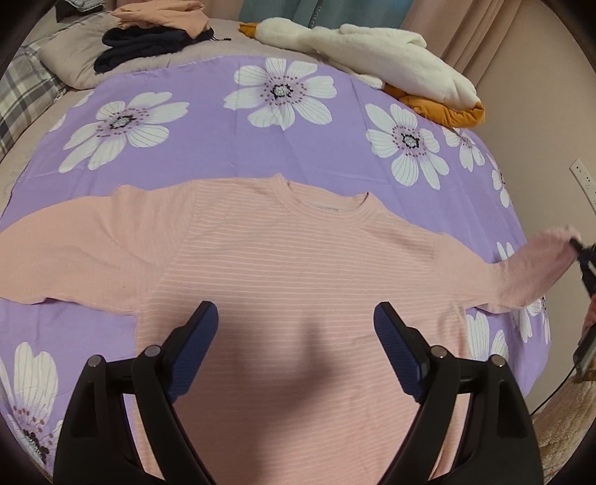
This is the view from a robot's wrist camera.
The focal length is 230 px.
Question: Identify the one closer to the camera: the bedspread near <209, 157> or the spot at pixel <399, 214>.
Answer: The bedspread near <209, 157>.

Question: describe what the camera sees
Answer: A pink striped long-sleeved top is spread out on a purple floral cover, with gripper jaws in the foreground and folded fabrics at the back.

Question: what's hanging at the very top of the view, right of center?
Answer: Curtain-like draped fabric.

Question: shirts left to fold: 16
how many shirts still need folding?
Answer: 16 shirts

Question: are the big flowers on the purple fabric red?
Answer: No, the flowers are white.

